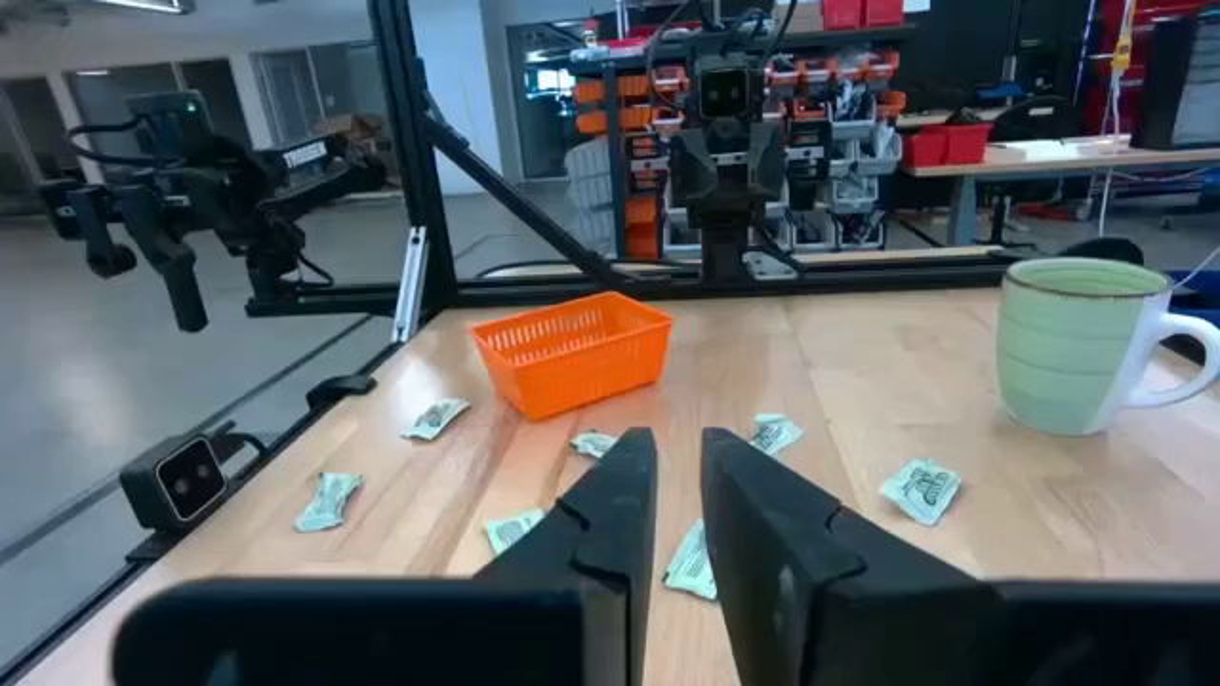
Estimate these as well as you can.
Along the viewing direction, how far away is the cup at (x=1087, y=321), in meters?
Approx. 0.368 meters.
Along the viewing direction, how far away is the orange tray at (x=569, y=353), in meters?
Approx. 0.480 meters.
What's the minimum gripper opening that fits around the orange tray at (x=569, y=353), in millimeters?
Approx. 153 millimeters.
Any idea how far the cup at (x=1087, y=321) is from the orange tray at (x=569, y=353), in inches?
Approx. 13.3 inches.
